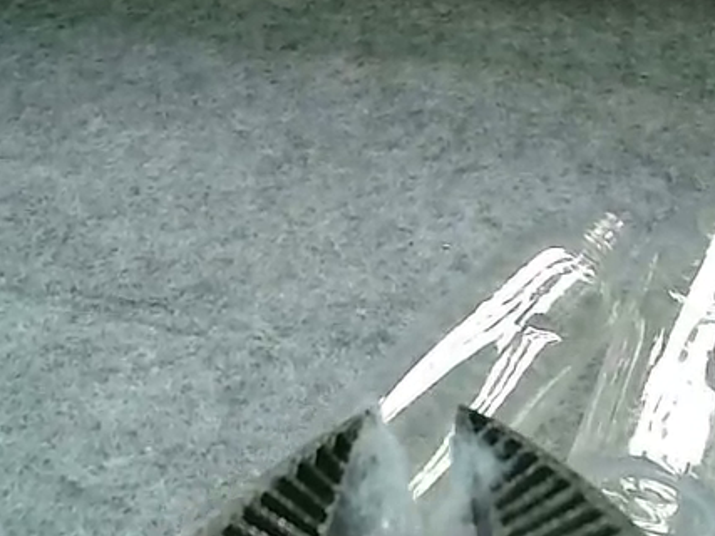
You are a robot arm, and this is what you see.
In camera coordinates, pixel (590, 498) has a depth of 10 cm.
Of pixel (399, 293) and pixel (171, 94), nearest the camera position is pixel (399, 293).
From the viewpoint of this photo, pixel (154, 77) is 32 cm away.
